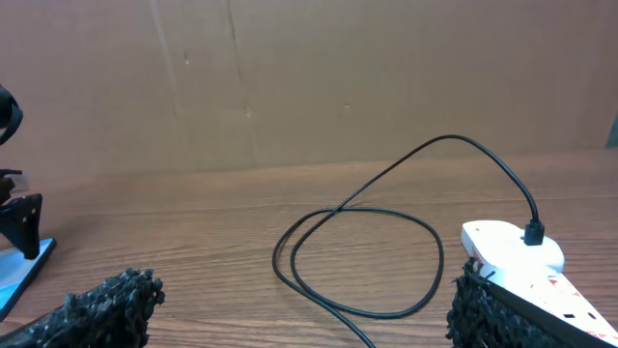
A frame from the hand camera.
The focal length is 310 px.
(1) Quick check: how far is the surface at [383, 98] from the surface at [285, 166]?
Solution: About 238 mm.
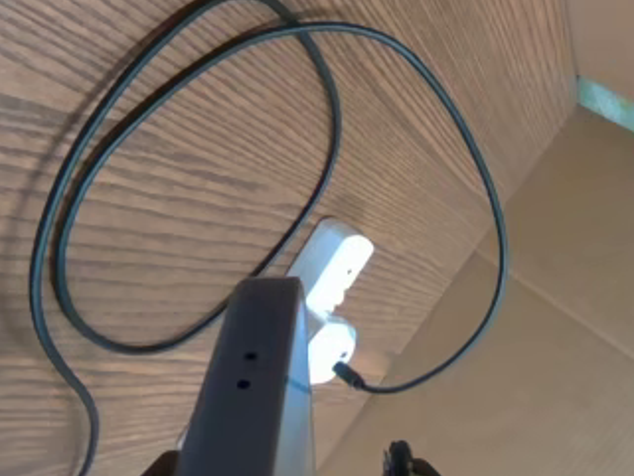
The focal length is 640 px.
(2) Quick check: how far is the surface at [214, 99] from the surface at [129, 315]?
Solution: About 123 mm.
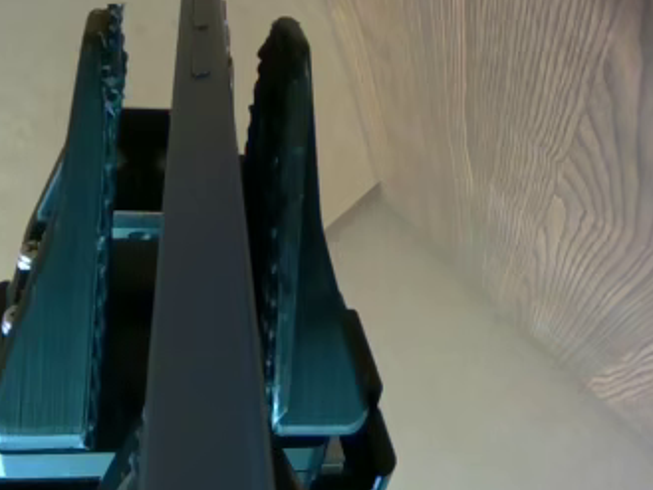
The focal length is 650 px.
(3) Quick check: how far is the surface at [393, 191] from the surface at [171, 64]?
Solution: About 449 mm.
